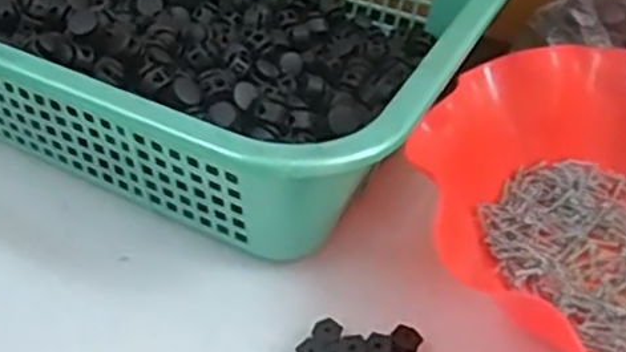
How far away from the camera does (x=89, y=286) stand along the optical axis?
0.41m

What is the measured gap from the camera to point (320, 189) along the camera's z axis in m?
0.41

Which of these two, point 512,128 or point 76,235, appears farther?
point 512,128

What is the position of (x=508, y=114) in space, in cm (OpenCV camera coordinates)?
(11.0, -3.5, 48.8)

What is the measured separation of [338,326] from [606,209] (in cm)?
17.2

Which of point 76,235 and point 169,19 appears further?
point 169,19

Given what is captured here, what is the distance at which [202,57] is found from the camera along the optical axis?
17.77 inches

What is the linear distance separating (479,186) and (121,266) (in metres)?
0.20

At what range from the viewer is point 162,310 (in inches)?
16.13

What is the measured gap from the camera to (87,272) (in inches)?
16.58

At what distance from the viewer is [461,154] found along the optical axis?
0.47 meters

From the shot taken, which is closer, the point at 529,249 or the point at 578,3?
the point at 529,249

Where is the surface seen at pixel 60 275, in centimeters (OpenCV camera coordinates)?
(-13.0, 5.2, 41.7)

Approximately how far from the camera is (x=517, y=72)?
0.49 meters

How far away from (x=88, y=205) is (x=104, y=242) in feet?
0.09

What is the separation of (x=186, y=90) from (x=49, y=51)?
0.08 metres

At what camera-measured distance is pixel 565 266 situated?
44.5cm

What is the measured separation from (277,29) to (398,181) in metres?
0.14

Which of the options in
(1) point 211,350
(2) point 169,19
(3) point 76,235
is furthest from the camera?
(2) point 169,19

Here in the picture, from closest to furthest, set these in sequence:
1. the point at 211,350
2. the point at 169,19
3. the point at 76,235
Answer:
the point at 211,350, the point at 76,235, the point at 169,19

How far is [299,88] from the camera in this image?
479 millimetres

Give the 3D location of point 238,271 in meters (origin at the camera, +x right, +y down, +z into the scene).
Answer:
(-0.039, 0.049, 0.428)

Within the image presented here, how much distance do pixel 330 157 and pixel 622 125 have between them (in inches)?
8.58
